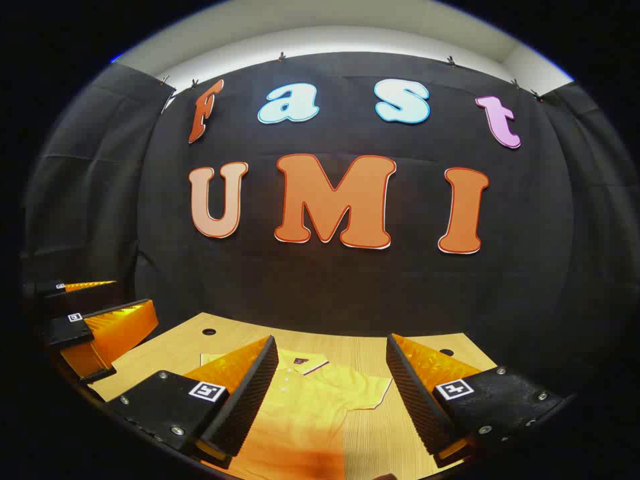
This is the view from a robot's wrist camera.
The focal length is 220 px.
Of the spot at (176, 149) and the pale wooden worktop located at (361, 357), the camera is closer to the pale wooden worktop located at (361, 357).
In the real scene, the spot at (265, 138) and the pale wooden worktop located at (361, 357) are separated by thirty-four inches, point to point.
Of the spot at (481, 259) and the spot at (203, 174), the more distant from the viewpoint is the spot at (203, 174).
